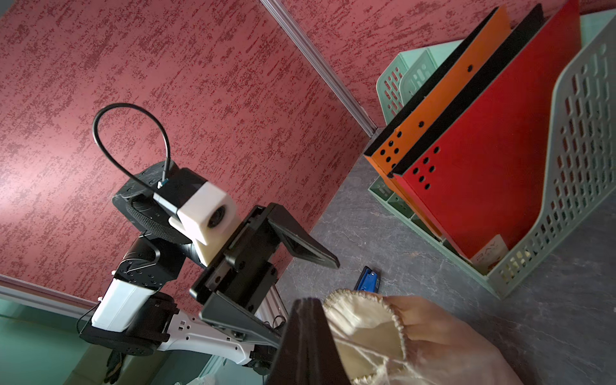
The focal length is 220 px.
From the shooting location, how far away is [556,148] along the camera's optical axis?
10.07 inches

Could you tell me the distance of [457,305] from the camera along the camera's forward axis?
0.40 m

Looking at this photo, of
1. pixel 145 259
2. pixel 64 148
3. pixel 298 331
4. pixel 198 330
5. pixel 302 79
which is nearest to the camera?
pixel 298 331

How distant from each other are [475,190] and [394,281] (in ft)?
1.00

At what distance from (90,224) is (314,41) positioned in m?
0.85

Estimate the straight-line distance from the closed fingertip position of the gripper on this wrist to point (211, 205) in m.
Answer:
0.10

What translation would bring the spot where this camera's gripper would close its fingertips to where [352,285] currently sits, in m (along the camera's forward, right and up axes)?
(0.486, 0.131, -0.193)

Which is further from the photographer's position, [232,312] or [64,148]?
[64,148]

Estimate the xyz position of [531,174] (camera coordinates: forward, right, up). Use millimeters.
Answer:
(291, 307, 17)

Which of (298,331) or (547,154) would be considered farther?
(547,154)

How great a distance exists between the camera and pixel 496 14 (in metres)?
0.26

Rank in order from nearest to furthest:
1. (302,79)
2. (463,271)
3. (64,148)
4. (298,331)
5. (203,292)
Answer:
(298,331) → (203,292) → (463,271) → (64,148) → (302,79)

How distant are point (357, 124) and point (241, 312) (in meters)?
0.85

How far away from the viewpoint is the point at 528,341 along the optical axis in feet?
1.05

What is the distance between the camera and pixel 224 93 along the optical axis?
0.68 metres

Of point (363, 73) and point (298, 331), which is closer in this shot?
point (298, 331)

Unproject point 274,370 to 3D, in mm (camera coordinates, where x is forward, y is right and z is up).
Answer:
(61, -8, -48)

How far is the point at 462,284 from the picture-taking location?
0.41 metres

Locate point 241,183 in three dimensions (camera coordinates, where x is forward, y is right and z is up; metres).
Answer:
(0.756, -0.219, 0.016)

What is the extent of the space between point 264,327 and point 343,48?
71.8 cm

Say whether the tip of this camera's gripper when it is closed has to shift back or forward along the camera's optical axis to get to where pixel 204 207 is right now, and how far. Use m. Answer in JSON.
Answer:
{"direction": "forward", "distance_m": 0.065}

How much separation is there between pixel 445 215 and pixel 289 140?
1.958 ft

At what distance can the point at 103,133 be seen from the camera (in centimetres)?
57.8

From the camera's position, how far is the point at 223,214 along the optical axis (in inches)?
7.27

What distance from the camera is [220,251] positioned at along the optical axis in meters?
0.21

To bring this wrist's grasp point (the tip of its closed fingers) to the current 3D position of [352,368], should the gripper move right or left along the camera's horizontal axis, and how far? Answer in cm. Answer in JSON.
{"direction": "right", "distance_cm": 4.4}
